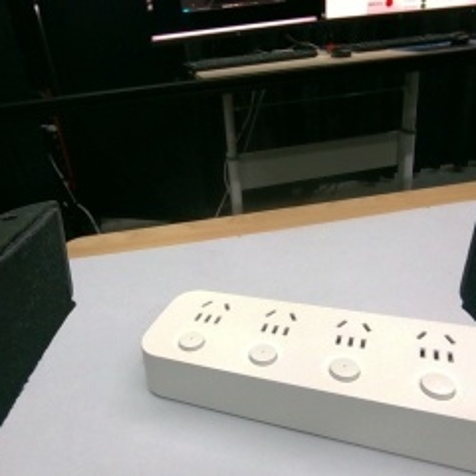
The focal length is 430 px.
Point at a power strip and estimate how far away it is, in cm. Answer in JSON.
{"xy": [407, 387], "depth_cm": 20.1}
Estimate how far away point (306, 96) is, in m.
2.066
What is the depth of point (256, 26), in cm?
164.8
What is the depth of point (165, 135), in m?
1.765
